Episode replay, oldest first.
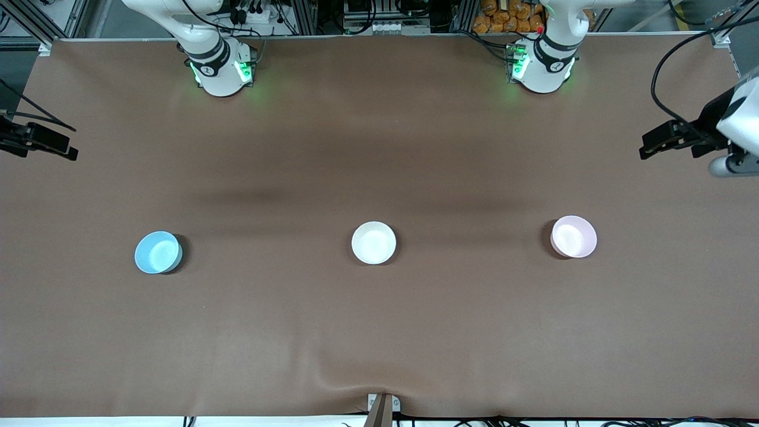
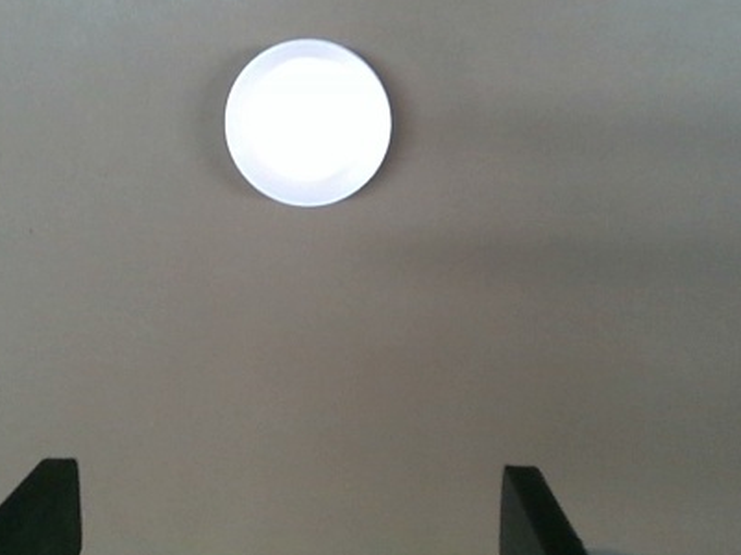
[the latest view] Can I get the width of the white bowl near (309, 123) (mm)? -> 125
